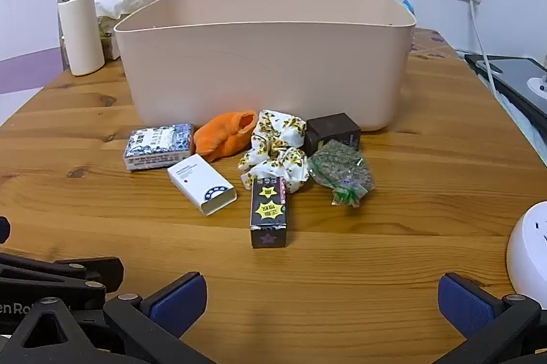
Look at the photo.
> Give the depth of the orange cloth relative to the camera. Use inches.
Roughly 12.4 inches from the viewpoint.
> Tell me the width of the black starred box at (x=268, y=191) in the real world. Use inches.
roughly 1.0 inches
> Find the depth of the black starred box at (x=268, y=191). Use inches.
Maybe 10.4 inches.
> is the orange cloth thinner than 0.7 inches across
nope
> Compute the depth of the white box at (x=196, y=178) in camera coordinates. Use inches.
Its depth is about 11.2 inches.
